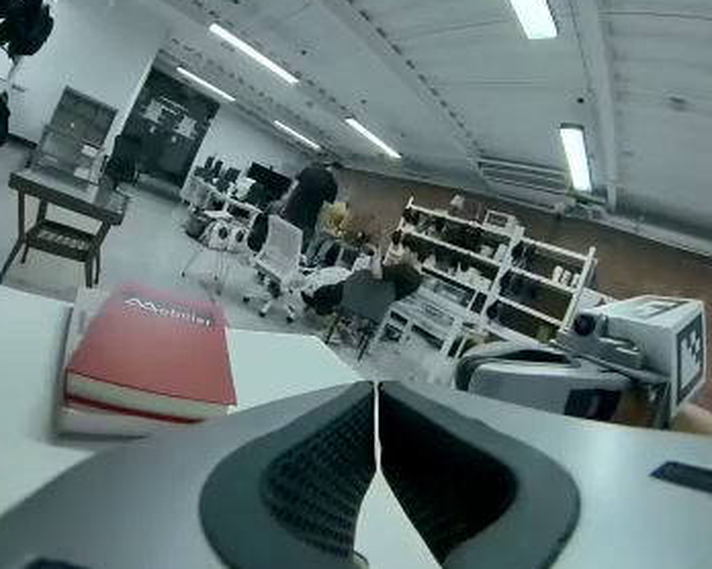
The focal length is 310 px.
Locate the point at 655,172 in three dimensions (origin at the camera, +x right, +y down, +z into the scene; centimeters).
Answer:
(321.5, -106.9, 233.3)

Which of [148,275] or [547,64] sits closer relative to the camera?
[547,64]

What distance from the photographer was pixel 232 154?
13.766 feet

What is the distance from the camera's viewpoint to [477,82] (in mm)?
2517

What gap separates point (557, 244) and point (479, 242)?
1072 mm

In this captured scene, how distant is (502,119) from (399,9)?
175.5 cm

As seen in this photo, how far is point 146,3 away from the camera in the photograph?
2.770 meters

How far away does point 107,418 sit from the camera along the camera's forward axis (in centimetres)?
25.6

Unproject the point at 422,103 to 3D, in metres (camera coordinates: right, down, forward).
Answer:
(0.739, -2.004, 3.010)

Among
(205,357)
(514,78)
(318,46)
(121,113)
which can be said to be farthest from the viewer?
(121,113)

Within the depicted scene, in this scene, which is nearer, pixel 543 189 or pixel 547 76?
pixel 547 76

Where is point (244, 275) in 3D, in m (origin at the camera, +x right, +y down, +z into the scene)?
(-1.322, -0.089, 3.581)

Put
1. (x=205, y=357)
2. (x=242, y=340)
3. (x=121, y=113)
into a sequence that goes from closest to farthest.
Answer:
(x=205, y=357), (x=242, y=340), (x=121, y=113)

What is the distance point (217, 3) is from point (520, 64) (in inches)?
136.53

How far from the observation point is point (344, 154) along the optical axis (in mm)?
4575

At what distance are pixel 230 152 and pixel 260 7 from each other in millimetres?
2149

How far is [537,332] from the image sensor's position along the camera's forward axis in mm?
3508

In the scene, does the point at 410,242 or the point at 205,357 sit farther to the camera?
the point at 410,242

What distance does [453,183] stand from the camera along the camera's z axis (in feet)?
14.186

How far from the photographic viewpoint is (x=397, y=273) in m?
2.512

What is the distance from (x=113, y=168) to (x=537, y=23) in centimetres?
539.6

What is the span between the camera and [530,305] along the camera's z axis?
3.577 m

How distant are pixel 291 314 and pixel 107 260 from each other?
1726 mm
